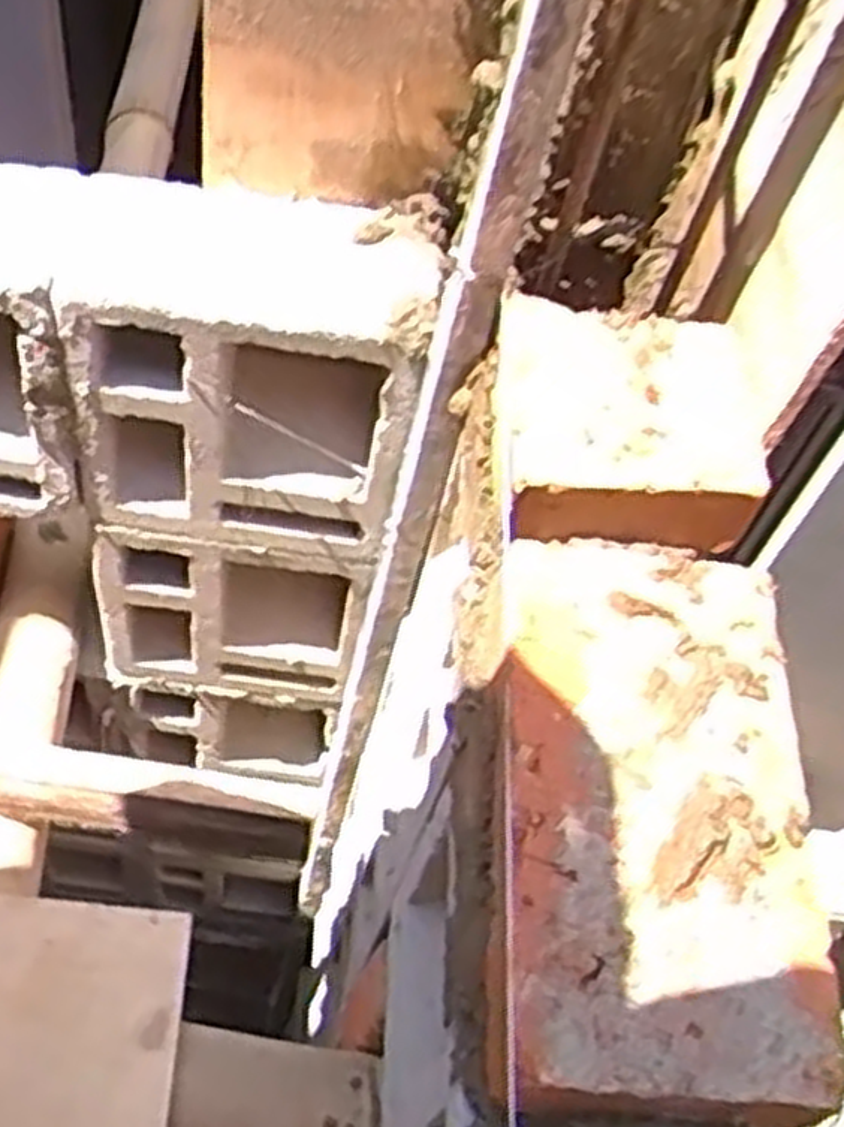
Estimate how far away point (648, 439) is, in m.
0.473
